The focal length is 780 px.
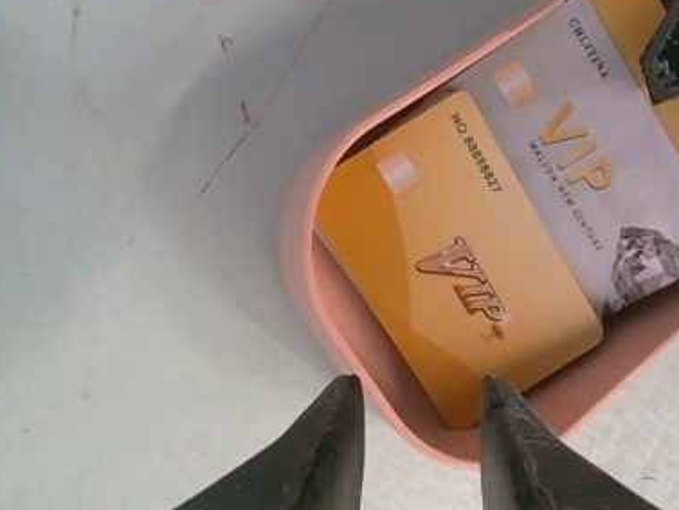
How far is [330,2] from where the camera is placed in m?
0.227

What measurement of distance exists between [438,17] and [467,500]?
15.2 cm

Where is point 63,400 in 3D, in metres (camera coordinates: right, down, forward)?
(-0.072, 0.039, 0.211)

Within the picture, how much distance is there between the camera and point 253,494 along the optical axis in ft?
0.287

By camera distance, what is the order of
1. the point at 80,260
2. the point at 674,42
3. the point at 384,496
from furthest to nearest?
the point at 384,496
the point at 80,260
the point at 674,42

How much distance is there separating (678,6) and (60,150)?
162 millimetres

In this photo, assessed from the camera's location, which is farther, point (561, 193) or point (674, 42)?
point (561, 193)

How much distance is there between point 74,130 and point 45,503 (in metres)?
0.098

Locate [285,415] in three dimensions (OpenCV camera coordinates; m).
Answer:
(-0.015, 0.047, 0.227)

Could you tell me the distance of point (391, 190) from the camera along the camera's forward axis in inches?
8.42

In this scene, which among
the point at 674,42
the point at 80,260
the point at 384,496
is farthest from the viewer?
the point at 384,496

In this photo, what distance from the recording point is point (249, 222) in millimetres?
223

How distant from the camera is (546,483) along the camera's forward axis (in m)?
0.086

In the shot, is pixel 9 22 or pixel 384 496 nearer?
pixel 9 22

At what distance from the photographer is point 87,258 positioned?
212 millimetres

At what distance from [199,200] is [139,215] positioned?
0.053ft

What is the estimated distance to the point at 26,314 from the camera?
0.682 feet

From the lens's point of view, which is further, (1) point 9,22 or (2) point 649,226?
(2) point 649,226

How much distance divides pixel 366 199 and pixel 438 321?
0.041 meters

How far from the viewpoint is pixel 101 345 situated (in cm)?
21.3

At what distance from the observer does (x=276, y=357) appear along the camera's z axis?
226mm

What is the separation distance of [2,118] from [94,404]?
0.252 feet

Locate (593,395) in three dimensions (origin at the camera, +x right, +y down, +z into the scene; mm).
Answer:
(71, 39, 208)
